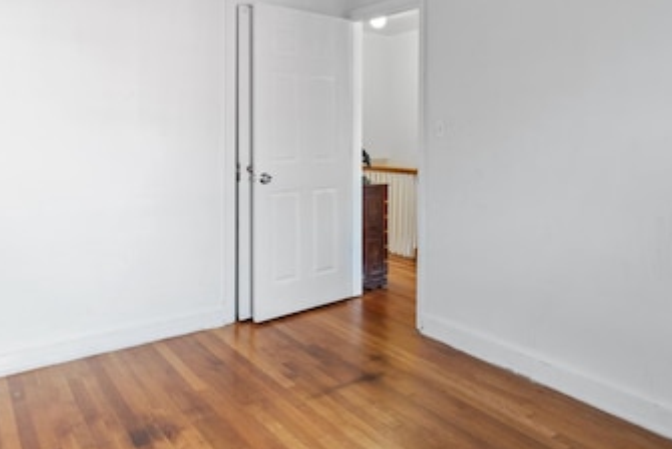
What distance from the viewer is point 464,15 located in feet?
9.72

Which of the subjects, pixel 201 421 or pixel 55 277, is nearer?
pixel 201 421

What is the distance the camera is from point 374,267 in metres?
4.59

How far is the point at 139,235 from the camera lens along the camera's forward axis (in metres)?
3.43

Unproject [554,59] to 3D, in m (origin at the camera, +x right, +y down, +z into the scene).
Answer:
(1.11, -0.84, 2.52)

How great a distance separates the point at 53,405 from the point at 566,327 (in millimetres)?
2467

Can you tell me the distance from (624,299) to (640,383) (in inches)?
14.4

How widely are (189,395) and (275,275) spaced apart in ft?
3.73

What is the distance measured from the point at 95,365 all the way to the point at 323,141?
197 centimetres

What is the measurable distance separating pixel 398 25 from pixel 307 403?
4486 millimetres

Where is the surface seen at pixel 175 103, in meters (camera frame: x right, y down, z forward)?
(-0.99, -0.78, 3.42)

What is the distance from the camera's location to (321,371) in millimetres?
3038

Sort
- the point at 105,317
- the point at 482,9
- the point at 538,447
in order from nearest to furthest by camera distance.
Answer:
the point at 538,447
the point at 482,9
the point at 105,317

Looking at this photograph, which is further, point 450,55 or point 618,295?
point 450,55

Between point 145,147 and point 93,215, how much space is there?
19.0 inches

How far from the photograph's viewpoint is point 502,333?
3.02m

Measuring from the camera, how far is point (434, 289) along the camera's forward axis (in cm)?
343

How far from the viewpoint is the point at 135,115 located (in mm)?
3286

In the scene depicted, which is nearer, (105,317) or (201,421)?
(201,421)

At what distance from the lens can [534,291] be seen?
280cm

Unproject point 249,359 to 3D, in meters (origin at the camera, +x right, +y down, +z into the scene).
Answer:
(-0.46, 0.73, 3.23)

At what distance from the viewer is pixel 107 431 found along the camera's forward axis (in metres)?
2.55

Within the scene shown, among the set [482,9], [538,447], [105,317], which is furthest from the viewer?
[105,317]
